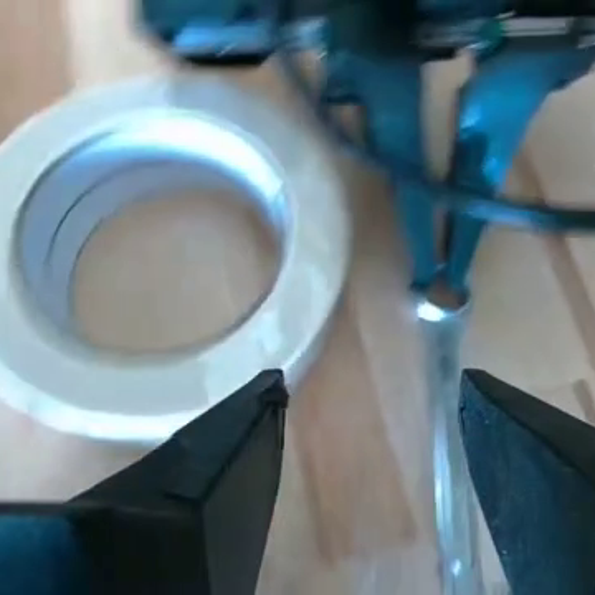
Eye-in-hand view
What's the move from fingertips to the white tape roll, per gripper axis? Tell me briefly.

3.9in left, 1.4in up and 3.2in forward to get there.

